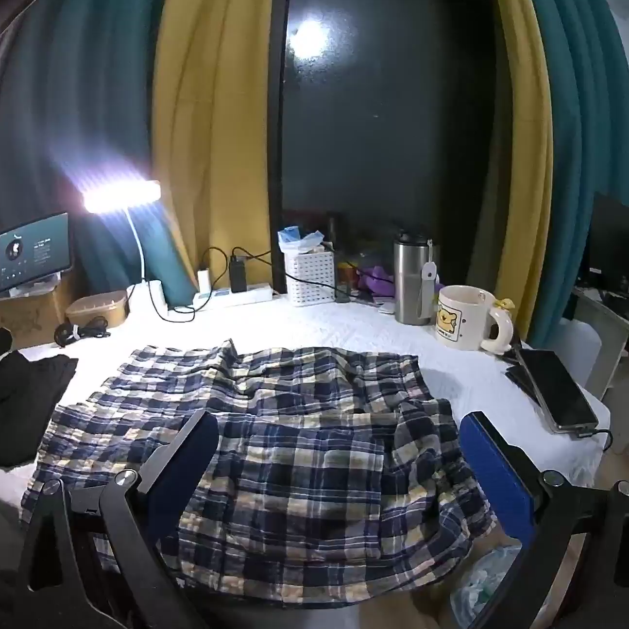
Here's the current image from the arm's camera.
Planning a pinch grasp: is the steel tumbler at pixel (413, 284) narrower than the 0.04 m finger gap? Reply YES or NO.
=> NO.
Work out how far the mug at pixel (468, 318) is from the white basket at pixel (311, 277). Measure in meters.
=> Around 0.337 m.
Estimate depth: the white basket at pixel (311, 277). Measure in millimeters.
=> 626 mm.
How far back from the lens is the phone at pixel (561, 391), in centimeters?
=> Around 31.1 cm.
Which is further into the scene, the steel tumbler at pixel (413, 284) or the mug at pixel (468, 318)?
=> The steel tumbler sits farther back.
